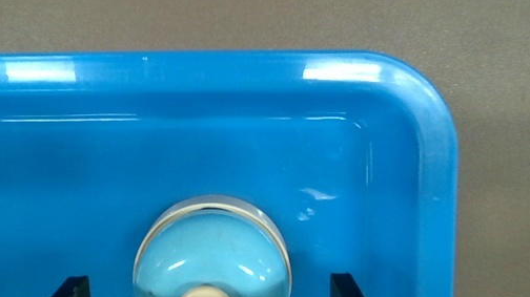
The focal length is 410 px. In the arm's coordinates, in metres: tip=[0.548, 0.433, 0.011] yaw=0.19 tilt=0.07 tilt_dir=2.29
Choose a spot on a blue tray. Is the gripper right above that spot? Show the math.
Blue tray: pixel (41, 163)
Where the gripper would land: (210, 281)
Offset right in the image ≈ -0.071 m
Offset up in the image ≈ 0.047 m
Image right, in the arm's axes = (cos(yaw), sin(yaw)) = (cos(0.19), sin(0.19)) = (0.982, 0.189)
Image up, in the arm's axes = (-sin(yaw), cos(yaw)) = (-0.189, 0.982)
Move = offset right · image right + offset up · image up = -0.071 · (0.982, 0.189) + 0.047 · (-0.189, 0.982) = (-0.079, 0.033) m
Goal = tip + move = (0.548, 0.433) + (-0.079, 0.033) = (0.469, 0.466) m
Length of the move = √((-0.079)² + 0.033²) = 0.086 m
Lined up (within 0.02 m)? 0.086 ≥ 0.02, so no
